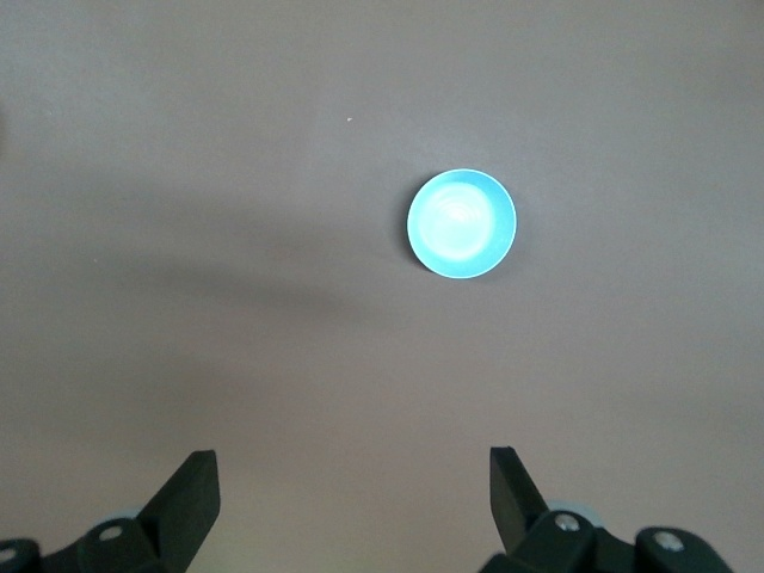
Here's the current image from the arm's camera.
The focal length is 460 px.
The blue bowl: how wide (mm)? Number only.
Answer: 122
